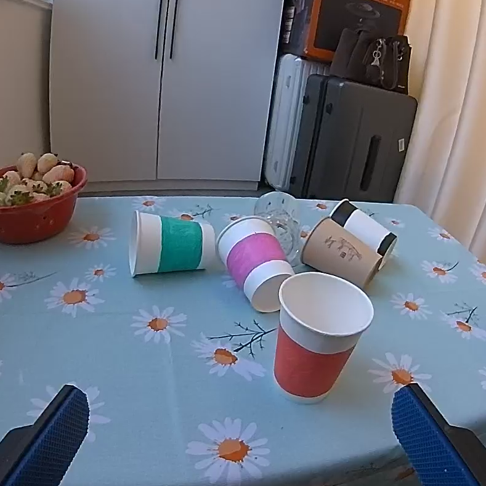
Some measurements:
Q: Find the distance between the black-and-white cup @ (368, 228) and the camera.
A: Somewhere near 494 mm.
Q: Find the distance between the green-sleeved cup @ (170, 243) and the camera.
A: Somewhere near 411 mm.
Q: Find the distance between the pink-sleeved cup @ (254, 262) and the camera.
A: Somewhere near 391 mm.
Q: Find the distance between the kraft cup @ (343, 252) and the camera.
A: Somewhere near 443 mm.
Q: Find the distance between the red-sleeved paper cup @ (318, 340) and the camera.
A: Somewhere near 257 mm.
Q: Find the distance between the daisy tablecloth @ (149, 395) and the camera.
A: Somewhere near 299 mm.
